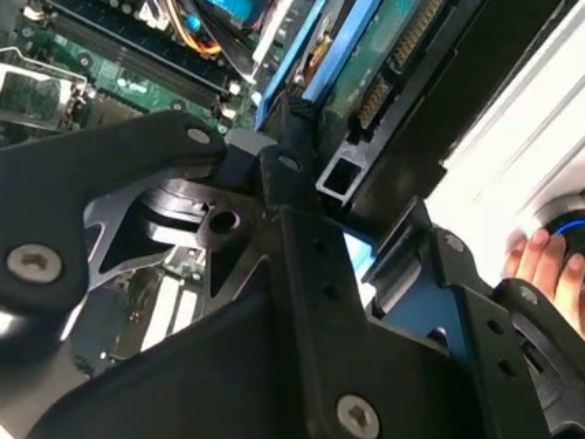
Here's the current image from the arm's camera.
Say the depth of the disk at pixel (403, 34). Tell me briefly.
122 millimeters, roughly.
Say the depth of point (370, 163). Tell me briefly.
131 millimeters, roughly.
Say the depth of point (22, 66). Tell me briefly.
386 millimeters, roughly.
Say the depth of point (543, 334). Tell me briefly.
108 millimeters, roughly.
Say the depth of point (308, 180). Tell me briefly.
116 millimeters, roughly.
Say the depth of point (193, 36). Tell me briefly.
352 millimeters, roughly.
